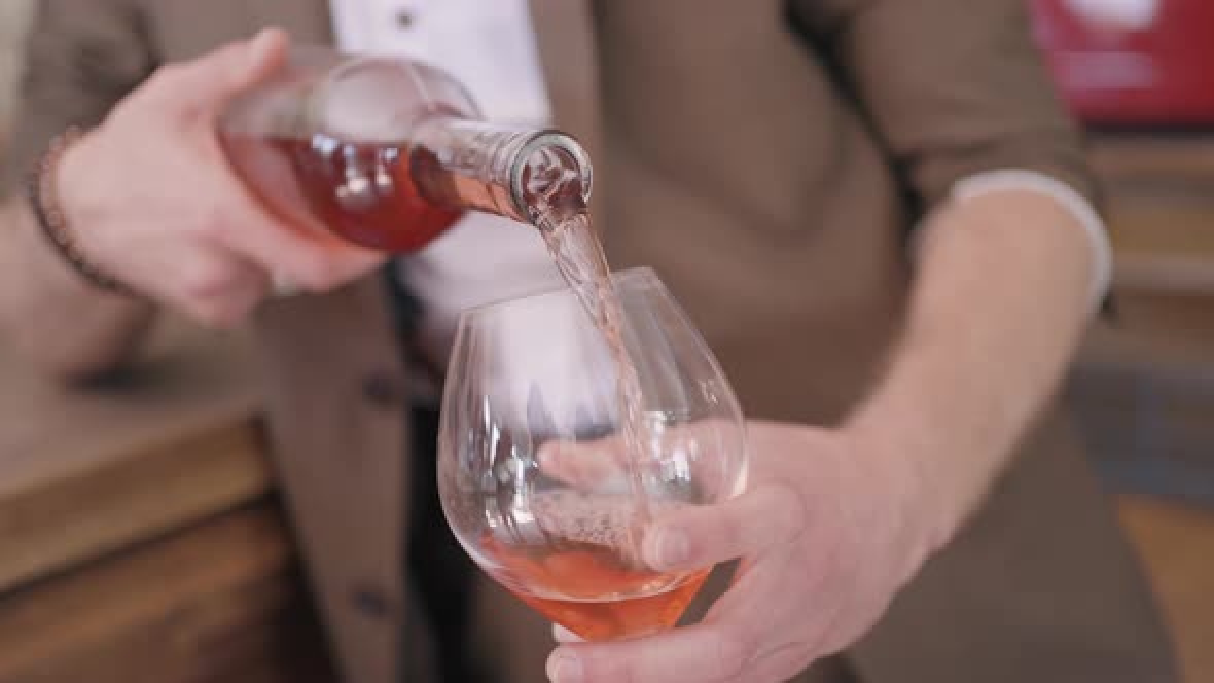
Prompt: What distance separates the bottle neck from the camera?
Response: About 533 millimeters

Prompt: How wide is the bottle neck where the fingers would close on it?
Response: About 26 millimeters

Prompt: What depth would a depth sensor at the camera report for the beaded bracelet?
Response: About 775 millimeters

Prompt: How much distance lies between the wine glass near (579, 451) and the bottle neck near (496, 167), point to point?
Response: About 104 millimeters

